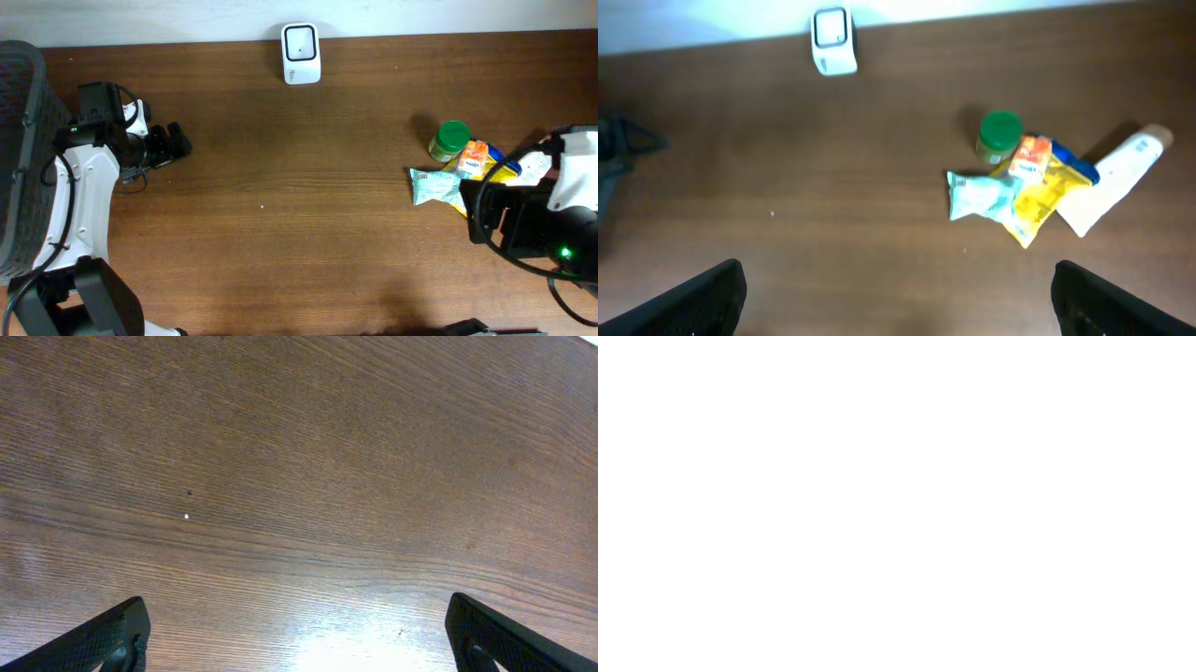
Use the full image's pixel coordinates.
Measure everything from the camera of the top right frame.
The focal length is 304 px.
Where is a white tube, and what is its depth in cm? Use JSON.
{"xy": [1125, 163], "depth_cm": 47.7}
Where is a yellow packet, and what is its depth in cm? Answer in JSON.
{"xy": [1033, 204], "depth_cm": 48.5}
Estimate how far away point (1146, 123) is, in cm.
53.4
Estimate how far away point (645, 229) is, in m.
0.63
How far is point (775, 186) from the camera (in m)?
0.61
